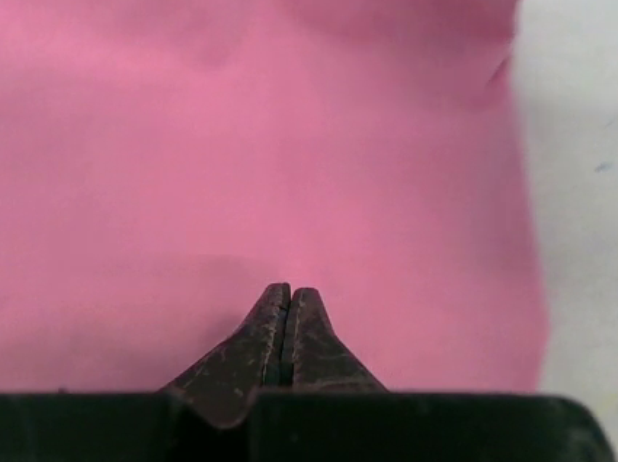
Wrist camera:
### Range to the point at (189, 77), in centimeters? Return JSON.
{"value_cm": 19.6}

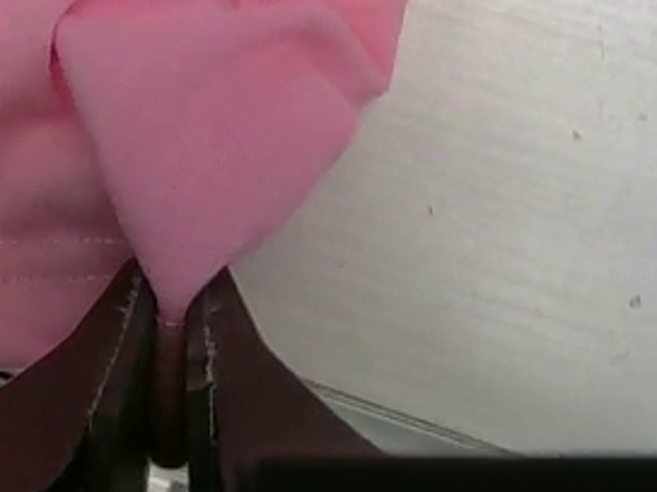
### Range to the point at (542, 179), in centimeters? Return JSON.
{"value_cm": 20.7}

